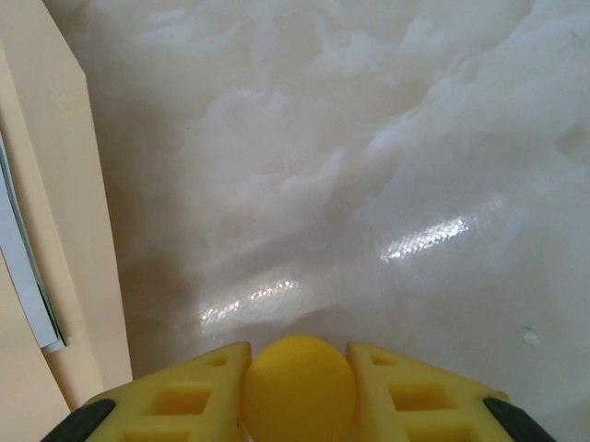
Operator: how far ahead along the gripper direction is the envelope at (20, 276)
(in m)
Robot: That'd be 0.028 m.
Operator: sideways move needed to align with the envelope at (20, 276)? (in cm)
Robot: 8.8 cm left, roughly.
